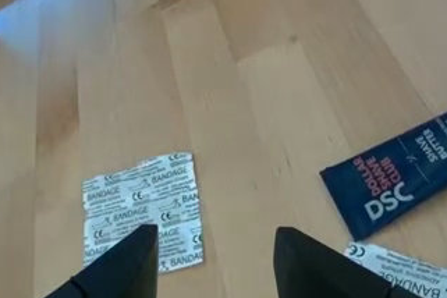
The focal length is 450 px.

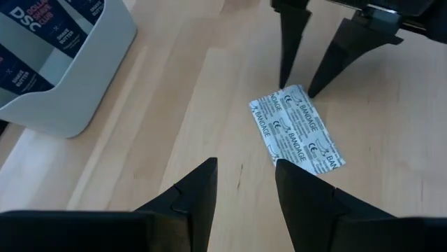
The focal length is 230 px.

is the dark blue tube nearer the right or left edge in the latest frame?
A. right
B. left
B.
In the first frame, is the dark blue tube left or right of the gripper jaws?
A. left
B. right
B.
